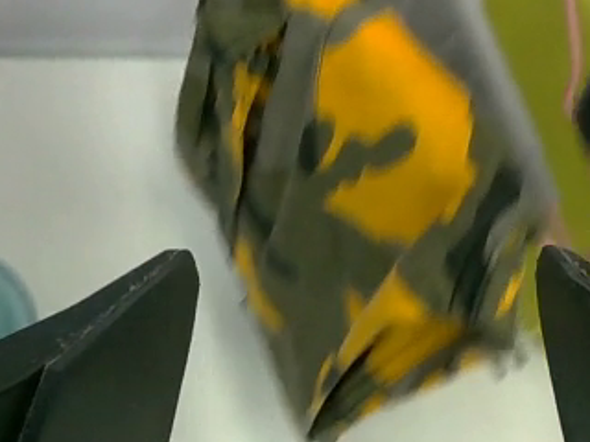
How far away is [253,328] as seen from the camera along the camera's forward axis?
1.918 ft

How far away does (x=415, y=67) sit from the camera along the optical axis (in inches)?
11.09

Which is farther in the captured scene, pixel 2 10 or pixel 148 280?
pixel 2 10

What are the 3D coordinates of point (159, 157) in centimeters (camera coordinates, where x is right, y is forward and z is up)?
(-12.3, 67.4, 5.9)

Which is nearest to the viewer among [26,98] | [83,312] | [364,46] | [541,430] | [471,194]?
[83,312]

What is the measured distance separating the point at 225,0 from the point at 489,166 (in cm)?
18.5

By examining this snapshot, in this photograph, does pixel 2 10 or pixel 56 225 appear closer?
pixel 56 225

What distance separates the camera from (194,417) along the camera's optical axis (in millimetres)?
534

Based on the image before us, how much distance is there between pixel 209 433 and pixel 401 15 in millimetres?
321

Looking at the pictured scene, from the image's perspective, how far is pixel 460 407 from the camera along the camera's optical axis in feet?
1.890

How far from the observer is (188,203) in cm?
64.9

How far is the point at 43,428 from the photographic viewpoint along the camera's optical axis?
0.086m

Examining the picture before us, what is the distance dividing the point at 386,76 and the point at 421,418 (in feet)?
1.172

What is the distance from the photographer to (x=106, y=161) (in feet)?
2.168

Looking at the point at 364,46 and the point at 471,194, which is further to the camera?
the point at 364,46

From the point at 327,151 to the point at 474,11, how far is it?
154 mm

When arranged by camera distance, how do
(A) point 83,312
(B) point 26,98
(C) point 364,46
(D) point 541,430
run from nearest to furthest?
1. (A) point 83,312
2. (C) point 364,46
3. (D) point 541,430
4. (B) point 26,98

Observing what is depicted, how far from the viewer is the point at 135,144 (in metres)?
0.678

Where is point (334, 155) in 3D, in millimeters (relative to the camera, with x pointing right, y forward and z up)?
(18, 314, 29)

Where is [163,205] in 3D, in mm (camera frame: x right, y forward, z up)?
(-114, 642, 14)

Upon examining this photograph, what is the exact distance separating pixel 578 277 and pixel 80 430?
0.267 ft

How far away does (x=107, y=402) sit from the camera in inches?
4.13

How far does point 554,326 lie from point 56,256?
51.4cm
